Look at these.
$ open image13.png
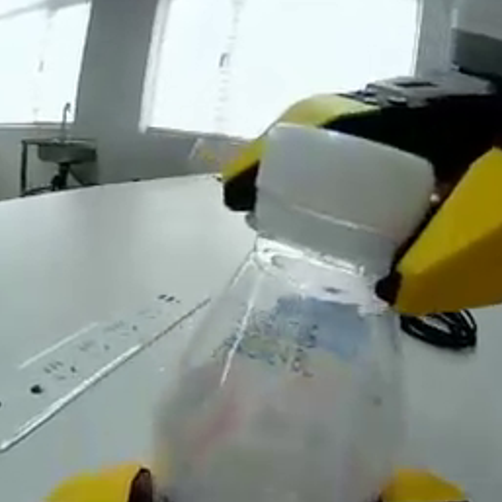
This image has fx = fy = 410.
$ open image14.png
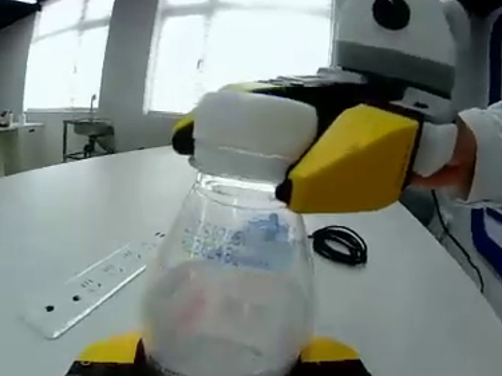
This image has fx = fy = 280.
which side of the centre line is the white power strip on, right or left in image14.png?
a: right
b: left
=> b
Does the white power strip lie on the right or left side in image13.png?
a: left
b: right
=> a
